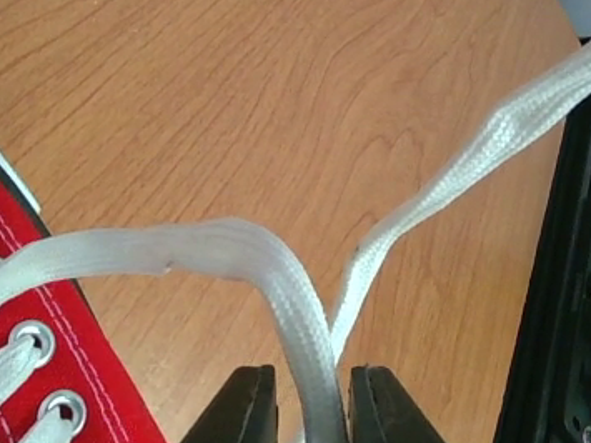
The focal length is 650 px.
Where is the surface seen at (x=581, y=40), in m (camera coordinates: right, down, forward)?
(0.285, -0.179, 0.627)

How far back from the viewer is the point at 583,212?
0.496 m

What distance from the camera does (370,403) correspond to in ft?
0.257

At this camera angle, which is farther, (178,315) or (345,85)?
(345,85)

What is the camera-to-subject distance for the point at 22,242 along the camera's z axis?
150 mm

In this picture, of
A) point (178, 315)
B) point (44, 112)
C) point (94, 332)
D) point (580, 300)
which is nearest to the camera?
point (94, 332)

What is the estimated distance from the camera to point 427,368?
32.3 cm

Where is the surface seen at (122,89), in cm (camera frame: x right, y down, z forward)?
(-5.9, -4.5, 22.0)

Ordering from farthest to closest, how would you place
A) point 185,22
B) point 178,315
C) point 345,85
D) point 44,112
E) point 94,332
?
point 345,85 > point 185,22 > point 178,315 > point 44,112 > point 94,332

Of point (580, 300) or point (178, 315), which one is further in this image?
point (580, 300)

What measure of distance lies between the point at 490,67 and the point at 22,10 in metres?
0.318

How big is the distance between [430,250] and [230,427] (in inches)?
10.96

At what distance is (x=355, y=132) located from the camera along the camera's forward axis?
0.311m

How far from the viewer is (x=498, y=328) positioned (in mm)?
380

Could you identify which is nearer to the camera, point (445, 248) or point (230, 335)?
point (230, 335)

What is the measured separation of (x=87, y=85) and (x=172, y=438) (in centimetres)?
11.7

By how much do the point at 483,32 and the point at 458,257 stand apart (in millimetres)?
168

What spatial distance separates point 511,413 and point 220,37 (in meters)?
0.279

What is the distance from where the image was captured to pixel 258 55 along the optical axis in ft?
0.887

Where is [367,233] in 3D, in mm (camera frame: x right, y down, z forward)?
(31, 5, 283)

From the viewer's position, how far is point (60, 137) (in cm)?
20.2

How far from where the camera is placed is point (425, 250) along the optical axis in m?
0.338

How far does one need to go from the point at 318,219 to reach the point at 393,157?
2.74 inches
